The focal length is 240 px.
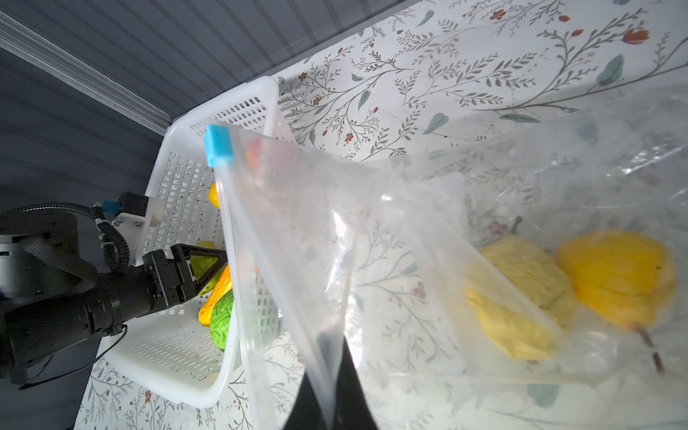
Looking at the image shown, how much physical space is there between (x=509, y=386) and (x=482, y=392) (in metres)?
0.021

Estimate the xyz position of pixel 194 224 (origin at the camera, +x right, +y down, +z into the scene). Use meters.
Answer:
(-0.246, 0.026, 0.433)

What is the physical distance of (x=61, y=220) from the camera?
0.709 feet

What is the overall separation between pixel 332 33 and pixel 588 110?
16.11 inches

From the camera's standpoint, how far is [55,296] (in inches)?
8.55

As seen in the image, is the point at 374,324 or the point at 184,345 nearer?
the point at 374,324

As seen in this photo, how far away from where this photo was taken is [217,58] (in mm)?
537

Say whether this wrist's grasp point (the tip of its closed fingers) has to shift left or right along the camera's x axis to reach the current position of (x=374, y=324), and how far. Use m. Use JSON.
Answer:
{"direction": "right", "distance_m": 0.048}

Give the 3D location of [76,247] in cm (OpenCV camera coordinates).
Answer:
(-23.5, 3.4, 22.3)

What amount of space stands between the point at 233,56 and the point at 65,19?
32.2 cm

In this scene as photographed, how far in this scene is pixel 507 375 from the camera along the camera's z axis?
19.5 centimetres

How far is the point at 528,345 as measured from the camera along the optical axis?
0.178 metres

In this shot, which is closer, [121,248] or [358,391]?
[358,391]

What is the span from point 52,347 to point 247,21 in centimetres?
51.7

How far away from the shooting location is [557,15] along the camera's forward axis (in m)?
0.257

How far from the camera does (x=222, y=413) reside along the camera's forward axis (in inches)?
12.75

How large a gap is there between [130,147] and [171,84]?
8.13 inches

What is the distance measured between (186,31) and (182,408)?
24.79 inches

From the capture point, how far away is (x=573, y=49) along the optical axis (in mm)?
240

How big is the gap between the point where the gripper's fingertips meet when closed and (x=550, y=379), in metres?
0.202

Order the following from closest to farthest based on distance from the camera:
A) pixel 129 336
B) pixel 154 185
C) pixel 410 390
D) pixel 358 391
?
pixel 358 391 < pixel 410 390 < pixel 129 336 < pixel 154 185

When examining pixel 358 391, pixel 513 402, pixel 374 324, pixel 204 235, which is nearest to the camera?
pixel 358 391

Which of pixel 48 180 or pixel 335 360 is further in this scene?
pixel 48 180

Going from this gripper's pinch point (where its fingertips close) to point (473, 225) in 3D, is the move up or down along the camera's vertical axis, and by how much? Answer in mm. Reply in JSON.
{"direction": "up", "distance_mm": 35}

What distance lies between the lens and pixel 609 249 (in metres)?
0.174

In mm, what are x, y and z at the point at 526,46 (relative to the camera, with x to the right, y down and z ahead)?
(214, -167, 264)

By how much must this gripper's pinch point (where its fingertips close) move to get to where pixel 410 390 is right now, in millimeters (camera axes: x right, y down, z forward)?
(75, 110, 132)
